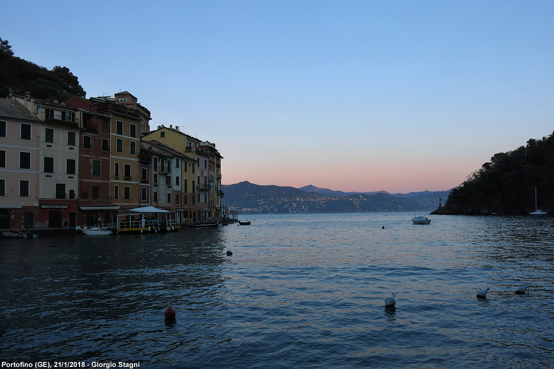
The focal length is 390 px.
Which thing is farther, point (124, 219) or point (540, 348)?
point (124, 219)

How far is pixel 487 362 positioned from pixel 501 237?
42912 millimetres

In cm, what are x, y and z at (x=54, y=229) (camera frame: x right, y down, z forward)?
(-2832, 577, 4950)

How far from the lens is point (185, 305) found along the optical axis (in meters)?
14.2

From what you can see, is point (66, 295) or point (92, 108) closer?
point (66, 295)

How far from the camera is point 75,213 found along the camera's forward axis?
52375 millimetres

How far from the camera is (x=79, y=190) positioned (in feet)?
173

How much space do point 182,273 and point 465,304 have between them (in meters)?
14.3

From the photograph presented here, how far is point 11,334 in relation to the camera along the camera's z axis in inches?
424

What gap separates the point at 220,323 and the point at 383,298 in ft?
22.4

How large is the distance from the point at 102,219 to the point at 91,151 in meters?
9.70

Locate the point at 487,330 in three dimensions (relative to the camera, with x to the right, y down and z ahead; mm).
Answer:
(6121, 4252, 11312)

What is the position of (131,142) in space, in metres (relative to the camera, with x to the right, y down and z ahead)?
(-23.03, -6.60, 61.38)

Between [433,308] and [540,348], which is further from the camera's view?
[433,308]

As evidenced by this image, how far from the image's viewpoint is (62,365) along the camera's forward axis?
8750mm

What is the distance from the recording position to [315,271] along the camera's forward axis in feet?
73.6

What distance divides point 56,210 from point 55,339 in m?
45.8

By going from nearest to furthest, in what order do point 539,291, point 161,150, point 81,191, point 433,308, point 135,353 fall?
point 135,353 < point 433,308 < point 539,291 < point 81,191 < point 161,150

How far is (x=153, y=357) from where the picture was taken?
30.4 ft

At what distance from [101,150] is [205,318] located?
1982 inches

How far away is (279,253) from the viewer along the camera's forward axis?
33125mm

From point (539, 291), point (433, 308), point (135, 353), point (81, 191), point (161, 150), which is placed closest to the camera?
point (135, 353)

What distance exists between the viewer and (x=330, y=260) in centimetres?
2773
